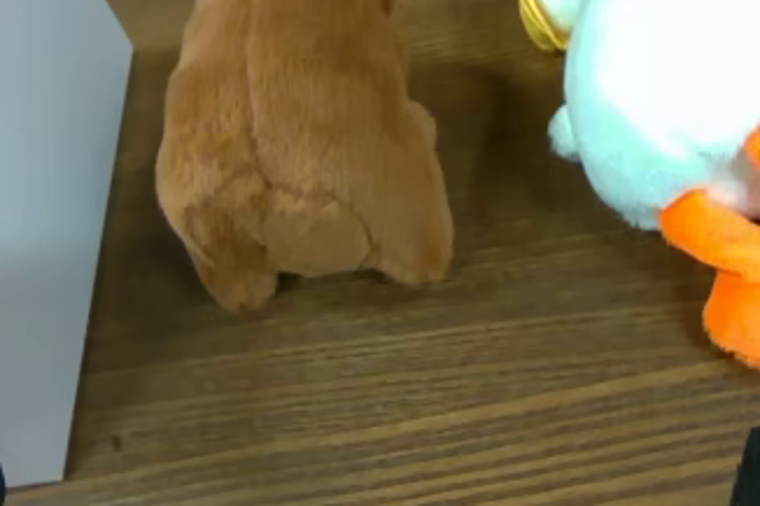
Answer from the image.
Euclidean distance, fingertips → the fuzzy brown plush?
10.8 centimeters

